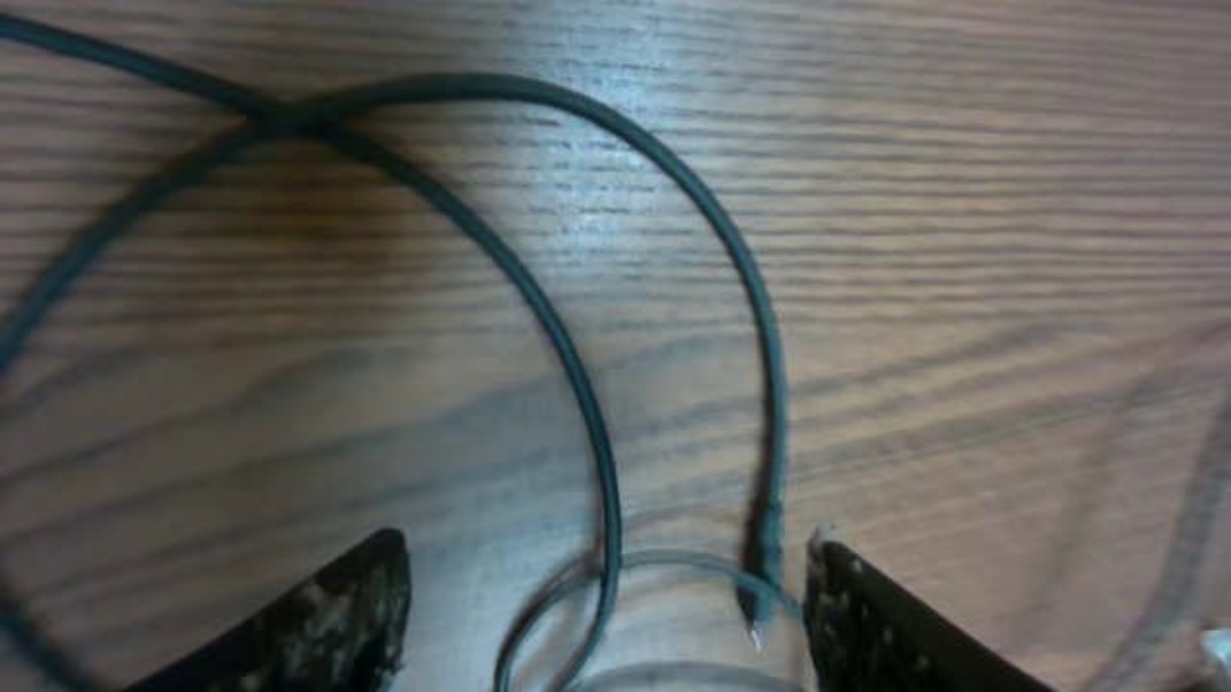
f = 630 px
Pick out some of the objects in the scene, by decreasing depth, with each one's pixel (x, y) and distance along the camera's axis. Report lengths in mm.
black cable: [574, 581]; 167 mm
black cable: [318, 118]; 124 mm

